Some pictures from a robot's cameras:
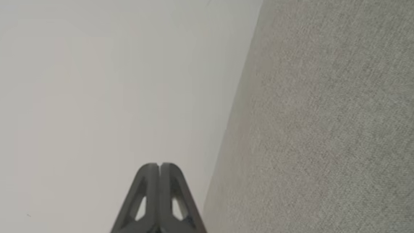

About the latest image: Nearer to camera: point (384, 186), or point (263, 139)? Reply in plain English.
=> I'd say point (384, 186).
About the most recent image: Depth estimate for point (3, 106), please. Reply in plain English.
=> Point (3, 106) sits about 49.3 cm away.
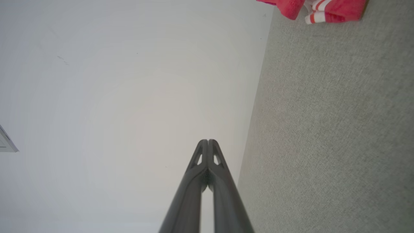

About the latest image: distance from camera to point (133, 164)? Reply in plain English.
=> About 60.9 cm.
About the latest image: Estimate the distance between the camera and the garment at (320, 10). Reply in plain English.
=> Close to 14.3 cm.
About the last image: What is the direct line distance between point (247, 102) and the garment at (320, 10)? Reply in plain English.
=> Somewhere around 42.3 cm.
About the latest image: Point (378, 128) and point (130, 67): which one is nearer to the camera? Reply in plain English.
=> Going with point (378, 128).
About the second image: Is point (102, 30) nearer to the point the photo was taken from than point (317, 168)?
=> Nope.
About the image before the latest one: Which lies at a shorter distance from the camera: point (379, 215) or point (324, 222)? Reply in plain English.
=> That's point (379, 215).
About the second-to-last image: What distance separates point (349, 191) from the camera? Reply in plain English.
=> It's roughly 20.6 cm from the lens.
